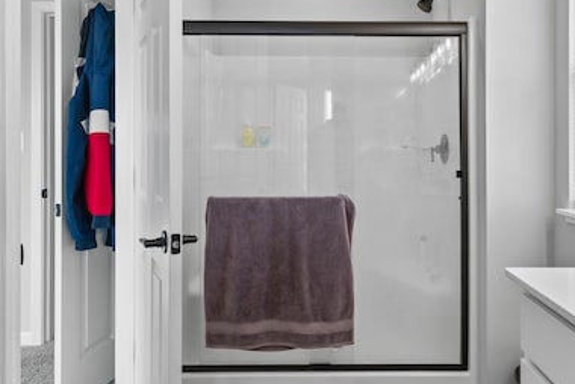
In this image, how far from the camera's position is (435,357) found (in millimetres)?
2453

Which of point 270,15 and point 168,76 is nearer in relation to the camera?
point 168,76

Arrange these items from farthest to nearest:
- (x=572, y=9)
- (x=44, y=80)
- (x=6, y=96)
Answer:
(x=44, y=80)
(x=572, y=9)
(x=6, y=96)

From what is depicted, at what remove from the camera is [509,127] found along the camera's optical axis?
2239 millimetres

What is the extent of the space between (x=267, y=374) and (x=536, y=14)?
198cm

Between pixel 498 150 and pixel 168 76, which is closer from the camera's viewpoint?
pixel 168 76

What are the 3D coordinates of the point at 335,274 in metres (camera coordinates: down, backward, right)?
(0.35, -2.35, 0.21)

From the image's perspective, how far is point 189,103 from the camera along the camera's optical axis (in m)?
2.47

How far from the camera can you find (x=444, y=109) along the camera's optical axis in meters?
2.38

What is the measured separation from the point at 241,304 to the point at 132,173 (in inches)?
28.3

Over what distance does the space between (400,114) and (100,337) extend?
1.77 m

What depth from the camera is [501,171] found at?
88.7 inches

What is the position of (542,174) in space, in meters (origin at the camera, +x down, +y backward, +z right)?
(-0.08, -2.26, 1.11)

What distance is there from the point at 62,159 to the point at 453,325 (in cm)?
190

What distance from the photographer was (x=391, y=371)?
245 centimetres

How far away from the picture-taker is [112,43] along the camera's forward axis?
243cm

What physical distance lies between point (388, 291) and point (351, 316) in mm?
214

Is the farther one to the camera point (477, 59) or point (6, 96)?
point (477, 59)

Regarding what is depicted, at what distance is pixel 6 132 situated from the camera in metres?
1.30

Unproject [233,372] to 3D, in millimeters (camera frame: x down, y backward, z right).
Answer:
(802, -2499, -231)

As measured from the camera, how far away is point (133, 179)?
229cm

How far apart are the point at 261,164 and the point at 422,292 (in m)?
0.95

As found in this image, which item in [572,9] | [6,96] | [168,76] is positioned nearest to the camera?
[6,96]
